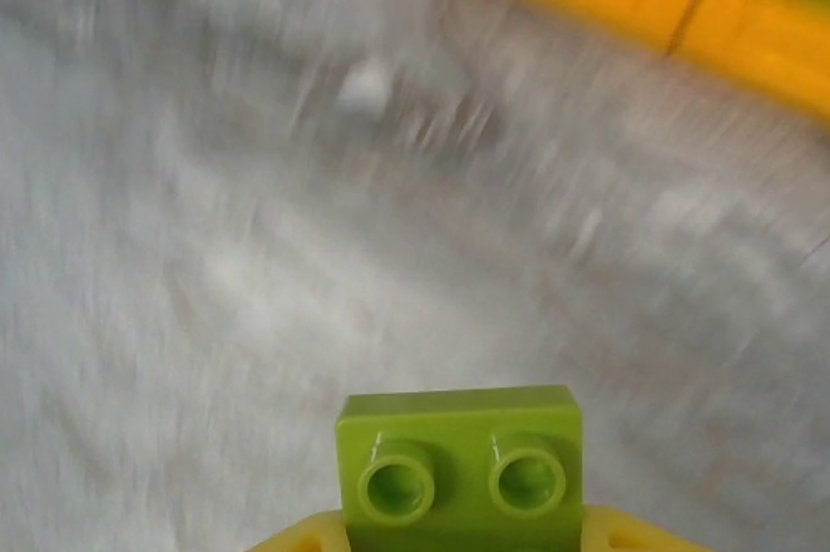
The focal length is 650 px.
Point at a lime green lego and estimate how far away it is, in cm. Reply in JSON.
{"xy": [461, 481], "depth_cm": 8.2}
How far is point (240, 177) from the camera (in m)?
0.250
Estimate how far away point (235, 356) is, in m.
0.230
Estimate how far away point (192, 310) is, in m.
0.236
